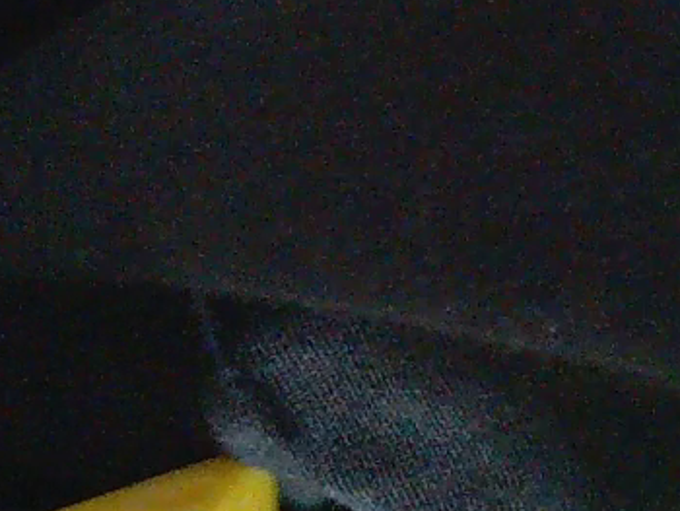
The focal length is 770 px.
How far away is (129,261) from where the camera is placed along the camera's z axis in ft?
0.281

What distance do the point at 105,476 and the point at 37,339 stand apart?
0.061 feet

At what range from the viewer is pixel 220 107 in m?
0.079

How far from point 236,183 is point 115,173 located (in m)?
0.014

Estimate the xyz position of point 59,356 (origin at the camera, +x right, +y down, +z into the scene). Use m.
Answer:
(-0.033, 0.012, 0.095)

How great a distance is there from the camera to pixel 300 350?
79 mm

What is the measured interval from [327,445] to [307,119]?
0.033 metres

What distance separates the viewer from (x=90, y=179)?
8.6 cm

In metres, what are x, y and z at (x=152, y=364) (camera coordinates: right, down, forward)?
(-0.021, 0.012, 0.092)

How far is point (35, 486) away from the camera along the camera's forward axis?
0.099m

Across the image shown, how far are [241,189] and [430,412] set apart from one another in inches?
1.16

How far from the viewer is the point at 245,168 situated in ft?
0.259

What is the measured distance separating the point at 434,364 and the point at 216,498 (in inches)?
1.03

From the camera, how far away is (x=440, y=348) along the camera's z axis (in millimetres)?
76

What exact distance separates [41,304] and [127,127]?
2.6 centimetres

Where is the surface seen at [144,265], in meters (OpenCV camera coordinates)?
(-0.021, 0.001, 0.085)

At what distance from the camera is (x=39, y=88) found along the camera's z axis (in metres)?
0.087

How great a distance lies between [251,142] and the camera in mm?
78
